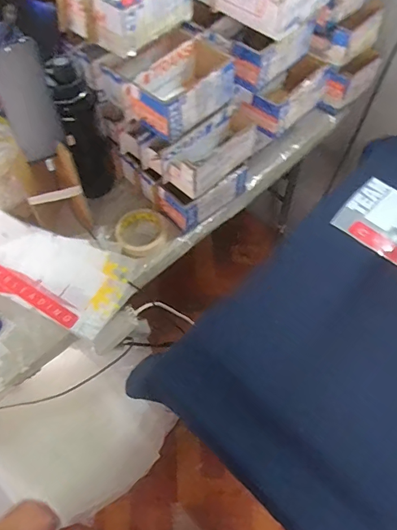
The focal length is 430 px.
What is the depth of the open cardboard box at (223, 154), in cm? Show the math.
Opposite edges: (176, 188), (255, 124)
Actual span ≈ 18.2 cm
Span in the image = √((255 − 176)² + (188 − 124)²) = 102 px
Depth = focal length × actual span / span in the image = 430 × 18.2 / 102 = 76.7 cm
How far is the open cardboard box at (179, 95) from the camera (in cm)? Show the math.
Opposite edges: (138, 120), (228, 54)
Actual span ≈ 18.9 cm
Span in the image = √((228 − 138)² + (120 − 54)²) = 112 px
Depth = focal length × actual span / span in the image = 430 × 18.9 / 112 = 72.6 cm
